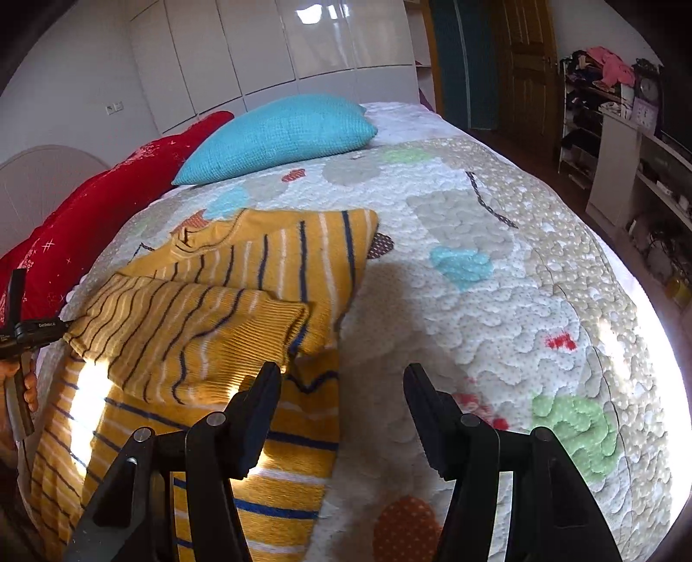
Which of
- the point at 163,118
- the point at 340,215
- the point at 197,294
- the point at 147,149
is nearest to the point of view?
the point at 197,294

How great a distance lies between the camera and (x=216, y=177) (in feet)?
1.55

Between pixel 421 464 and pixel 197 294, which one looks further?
pixel 197 294

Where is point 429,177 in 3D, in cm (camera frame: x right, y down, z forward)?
(11.6, -15.9, 31.2)

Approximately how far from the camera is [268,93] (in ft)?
4.80

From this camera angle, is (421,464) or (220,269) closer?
(421,464)

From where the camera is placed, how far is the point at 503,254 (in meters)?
0.21

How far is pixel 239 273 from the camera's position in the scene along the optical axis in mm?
242

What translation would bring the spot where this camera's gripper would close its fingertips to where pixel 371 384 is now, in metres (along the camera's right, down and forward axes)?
(0.018, 0.017, 0.031)

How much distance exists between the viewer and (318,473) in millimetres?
117

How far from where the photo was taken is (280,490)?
104 millimetres

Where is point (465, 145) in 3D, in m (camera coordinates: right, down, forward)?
(0.228, -0.282, 0.394)

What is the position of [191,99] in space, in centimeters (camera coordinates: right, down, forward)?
(-118.5, -157.2, 140.8)

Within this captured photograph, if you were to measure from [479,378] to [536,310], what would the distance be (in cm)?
7.6

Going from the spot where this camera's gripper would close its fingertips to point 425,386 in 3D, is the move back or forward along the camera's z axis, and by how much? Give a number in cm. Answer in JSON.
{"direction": "back", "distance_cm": 3.9}

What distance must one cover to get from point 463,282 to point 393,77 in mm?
1977

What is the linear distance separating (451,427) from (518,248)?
0.691ft

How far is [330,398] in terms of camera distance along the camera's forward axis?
14.9cm

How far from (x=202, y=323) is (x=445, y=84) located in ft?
10.10

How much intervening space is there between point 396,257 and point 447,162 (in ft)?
0.69

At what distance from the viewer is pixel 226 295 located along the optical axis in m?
0.20

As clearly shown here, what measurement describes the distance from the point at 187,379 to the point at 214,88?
222.6 centimetres

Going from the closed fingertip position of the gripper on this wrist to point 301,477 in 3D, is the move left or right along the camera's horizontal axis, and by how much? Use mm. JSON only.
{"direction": "left", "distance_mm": 21}

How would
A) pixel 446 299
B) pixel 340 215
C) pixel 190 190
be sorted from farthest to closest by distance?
pixel 190 190
pixel 340 215
pixel 446 299

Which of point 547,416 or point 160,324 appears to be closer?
point 547,416

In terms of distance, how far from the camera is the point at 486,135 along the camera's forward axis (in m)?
2.10

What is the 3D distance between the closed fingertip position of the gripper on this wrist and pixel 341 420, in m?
0.04
